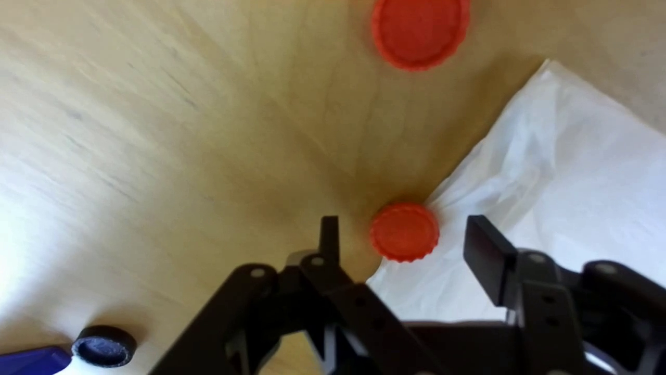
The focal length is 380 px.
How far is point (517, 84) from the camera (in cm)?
14.8
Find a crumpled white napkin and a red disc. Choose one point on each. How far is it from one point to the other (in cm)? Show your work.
Crumpled white napkin: pixel (598, 188), depth ≈ 17.4 cm
Red disc: pixel (405, 233), depth ≈ 17.9 cm
Gap in the image plane ≈ 9.0 cm
Depth gap = 17.9 − 17.4 = 0.5 cm
Total distance = √(gap in the image plane² + depth gap²) = √(9.0² + 0.5²) = 9.0 cm
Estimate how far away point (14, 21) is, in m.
0.12
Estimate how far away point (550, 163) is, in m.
0.17
